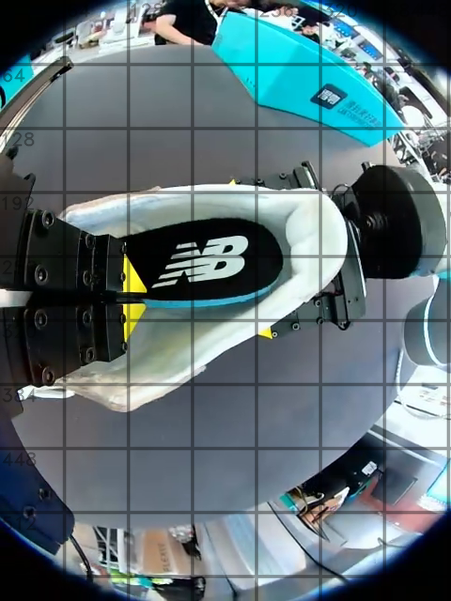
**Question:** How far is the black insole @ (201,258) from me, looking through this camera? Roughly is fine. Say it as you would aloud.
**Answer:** One hundred nineteen millimetres.

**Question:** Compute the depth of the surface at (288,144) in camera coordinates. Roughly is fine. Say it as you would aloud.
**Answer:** Two hundred millimetres.

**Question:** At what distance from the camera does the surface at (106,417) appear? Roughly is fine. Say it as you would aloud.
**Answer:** One hundred forty-eight millimetres.

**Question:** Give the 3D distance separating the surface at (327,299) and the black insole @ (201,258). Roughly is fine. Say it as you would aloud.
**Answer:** Ninety-four millimetres.

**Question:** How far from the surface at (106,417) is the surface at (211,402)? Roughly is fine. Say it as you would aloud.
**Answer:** One hundred eleven millimetres.

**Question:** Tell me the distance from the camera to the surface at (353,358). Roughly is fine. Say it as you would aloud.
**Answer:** Two hundred thirty-six millimetres.

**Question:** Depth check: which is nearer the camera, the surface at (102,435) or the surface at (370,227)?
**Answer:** The surface at (370,227).

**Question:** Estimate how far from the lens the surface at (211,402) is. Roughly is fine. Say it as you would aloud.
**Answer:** One hundred seventy-eight millimetres.

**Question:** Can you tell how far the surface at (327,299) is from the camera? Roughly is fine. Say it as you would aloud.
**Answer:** One hundred thirty-one millimetres.

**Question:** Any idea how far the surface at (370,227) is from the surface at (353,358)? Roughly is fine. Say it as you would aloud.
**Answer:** Two hundred twenty-eight millimetres.

